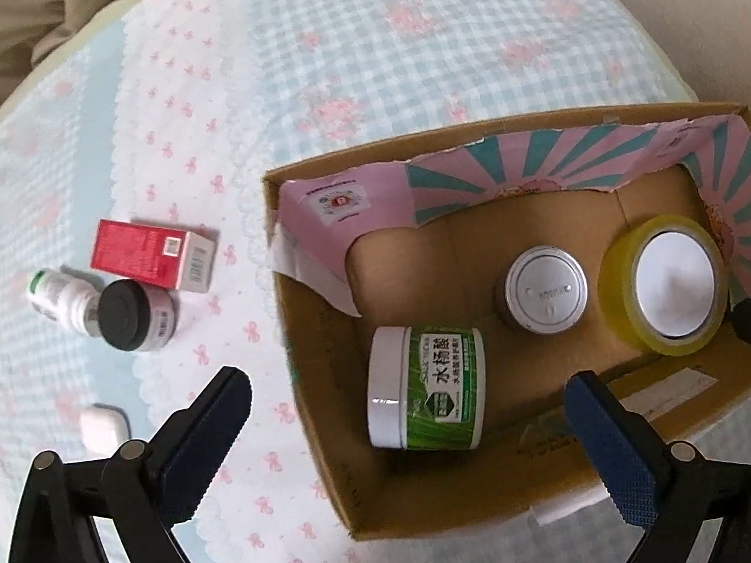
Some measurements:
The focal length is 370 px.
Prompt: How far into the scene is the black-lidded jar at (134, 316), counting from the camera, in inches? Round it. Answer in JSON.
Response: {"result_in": 8}

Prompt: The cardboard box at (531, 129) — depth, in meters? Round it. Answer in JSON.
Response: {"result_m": 0.16}

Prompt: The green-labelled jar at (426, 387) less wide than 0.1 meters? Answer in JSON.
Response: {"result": true}

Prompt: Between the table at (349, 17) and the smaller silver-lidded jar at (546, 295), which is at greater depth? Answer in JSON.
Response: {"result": "table"}

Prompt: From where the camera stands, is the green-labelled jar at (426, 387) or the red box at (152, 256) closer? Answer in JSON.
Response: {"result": "green-labelled jar"}

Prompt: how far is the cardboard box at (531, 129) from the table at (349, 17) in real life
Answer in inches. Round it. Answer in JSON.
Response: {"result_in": 9}

